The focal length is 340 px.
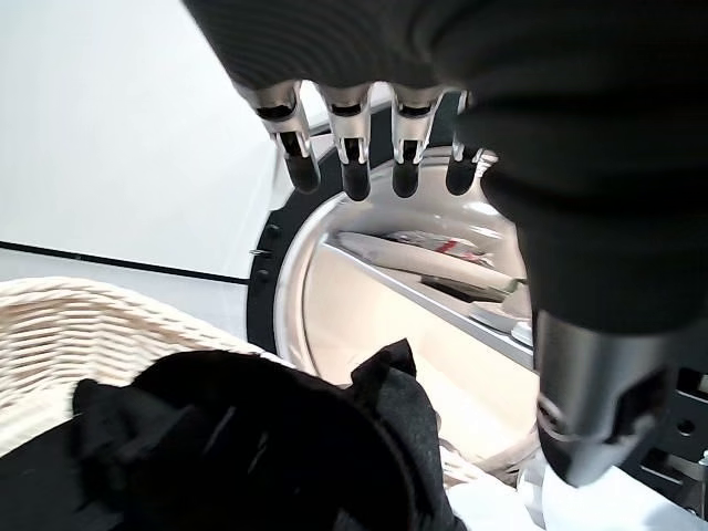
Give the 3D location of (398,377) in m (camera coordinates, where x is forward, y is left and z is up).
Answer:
(0.109, -0.012, -0.029)

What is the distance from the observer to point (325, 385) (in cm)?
10.0

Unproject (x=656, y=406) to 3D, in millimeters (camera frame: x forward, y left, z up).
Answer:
(77, -66, -27)

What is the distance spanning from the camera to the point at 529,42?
4.6 centimetres

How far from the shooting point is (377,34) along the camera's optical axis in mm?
62

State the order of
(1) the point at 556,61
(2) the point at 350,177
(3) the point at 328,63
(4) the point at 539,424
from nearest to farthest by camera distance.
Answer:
1. (1) the point at 556,61
2. (3) the point at 328,63
3. (4) the point at 539,424
4. (2) the point at 350,177

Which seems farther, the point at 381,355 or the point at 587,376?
the point at 381,355

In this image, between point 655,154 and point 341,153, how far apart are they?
0.13 m

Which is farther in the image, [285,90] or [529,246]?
[285,90]

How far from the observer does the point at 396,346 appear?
4.90 inches

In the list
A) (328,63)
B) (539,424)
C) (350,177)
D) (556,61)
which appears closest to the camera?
(556,61)

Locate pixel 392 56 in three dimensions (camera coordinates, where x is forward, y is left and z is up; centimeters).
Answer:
(6.7, -0.6, 4.4)

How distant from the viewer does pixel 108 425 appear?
0.306 feet

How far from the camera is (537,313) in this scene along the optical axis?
0.07 meters

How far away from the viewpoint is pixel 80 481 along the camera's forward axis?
85 millimetres

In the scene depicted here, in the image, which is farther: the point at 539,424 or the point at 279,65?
the point at 539,424

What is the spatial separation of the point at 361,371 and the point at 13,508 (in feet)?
0.31

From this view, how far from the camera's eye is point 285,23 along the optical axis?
6.4 cm

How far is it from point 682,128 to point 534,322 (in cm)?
4.4

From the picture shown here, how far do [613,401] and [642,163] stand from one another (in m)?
0.05

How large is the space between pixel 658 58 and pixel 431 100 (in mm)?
76

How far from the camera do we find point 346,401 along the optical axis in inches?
3.78
